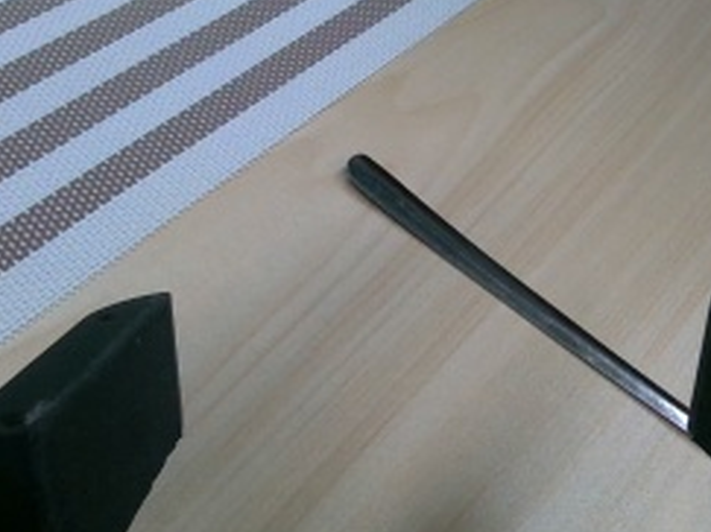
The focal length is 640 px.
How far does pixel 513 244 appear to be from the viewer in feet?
0.570

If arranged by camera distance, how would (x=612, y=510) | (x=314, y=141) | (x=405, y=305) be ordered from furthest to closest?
1. (x=314, y=141)
2. (x=405, y=305)
3. (x=612, y=510)

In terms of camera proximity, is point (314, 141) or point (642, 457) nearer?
point (642, 457)

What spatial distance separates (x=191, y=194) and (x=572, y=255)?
0.342 ft

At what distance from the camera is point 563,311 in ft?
0.539

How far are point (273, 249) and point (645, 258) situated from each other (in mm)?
103

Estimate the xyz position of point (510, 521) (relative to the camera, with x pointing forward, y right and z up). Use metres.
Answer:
(0.136, 0.034, -0.056)

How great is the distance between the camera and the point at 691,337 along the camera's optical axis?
6.48 inches

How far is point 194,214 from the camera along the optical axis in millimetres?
167

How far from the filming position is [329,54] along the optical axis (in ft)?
0.663

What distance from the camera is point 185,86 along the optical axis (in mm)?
189

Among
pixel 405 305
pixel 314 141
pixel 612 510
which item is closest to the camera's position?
pixel 612 510

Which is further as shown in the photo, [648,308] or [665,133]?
[665,133]

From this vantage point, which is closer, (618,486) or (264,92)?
(618,486)

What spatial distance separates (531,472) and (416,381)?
3.3cm

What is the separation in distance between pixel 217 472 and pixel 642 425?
0.100 meters

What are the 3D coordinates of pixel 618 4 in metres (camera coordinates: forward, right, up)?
(0.234, 0.098, 0.097)

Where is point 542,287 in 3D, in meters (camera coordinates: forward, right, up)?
(0.168, 0.050, -0.006)

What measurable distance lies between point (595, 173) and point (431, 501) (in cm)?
11.1

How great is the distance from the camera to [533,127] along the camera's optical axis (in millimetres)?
197

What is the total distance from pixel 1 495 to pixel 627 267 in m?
0.158

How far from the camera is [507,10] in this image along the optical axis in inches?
8.82

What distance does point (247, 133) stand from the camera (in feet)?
0.599
